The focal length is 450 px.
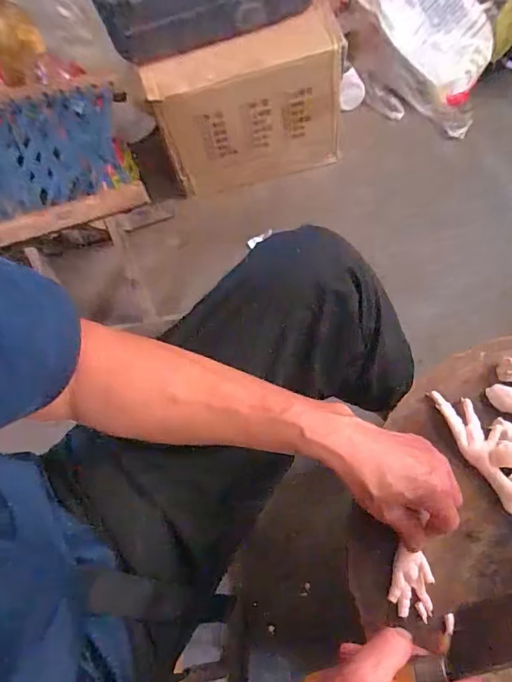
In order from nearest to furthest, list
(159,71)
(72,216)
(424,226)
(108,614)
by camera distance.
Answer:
(108,614), (72,216), (159,71), (424,226)

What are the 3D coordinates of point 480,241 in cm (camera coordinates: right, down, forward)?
(47.2, -19.0, 94.1)

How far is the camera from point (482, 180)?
3.271 ft

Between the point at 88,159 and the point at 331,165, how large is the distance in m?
0.501

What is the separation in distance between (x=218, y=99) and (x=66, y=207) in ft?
1.145

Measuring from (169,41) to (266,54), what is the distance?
0.153 metres

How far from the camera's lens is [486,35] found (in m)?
1.055

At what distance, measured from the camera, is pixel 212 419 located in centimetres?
35.0

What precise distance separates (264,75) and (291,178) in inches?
7.53

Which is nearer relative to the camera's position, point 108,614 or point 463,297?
point 108,614

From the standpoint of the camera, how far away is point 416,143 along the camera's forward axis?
1.036m

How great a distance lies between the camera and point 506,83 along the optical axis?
1.055m

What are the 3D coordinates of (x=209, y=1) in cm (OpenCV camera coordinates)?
(-5.2, -48.9, 85.3)

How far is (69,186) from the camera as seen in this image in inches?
28.30

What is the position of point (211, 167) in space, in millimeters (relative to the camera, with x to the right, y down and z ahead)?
(-68, -309, 1007)

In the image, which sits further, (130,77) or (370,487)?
(130,77)

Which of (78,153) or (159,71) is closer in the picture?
(78,153)

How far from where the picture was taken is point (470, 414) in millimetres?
416

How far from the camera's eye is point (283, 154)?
100.4cm

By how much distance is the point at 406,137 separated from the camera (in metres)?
1.041

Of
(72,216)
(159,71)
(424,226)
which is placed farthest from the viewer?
(424,226)

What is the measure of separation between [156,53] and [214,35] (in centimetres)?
9.7

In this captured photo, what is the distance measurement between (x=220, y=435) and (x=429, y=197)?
0.841 metres
